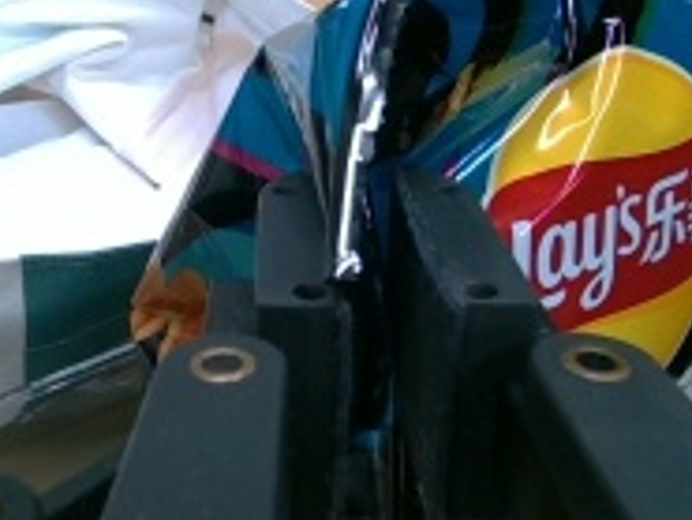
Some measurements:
Comparing how far the spot at column 50, row 35 and the chip bag @ column 581, row 151 are from the camera, the nearer is the chip bag @ column 581, row 151.
The camera sees the spot at column 308, row 409 at a depth of 8.5 cm.
Of the spot at column 334, row 327 and the spot at column 671, row 192, the camera is farther from the spot at column 671, row 192.
Seen from the camera, the spot at column 544, row 361 lies at a depth of 7.5 cm.
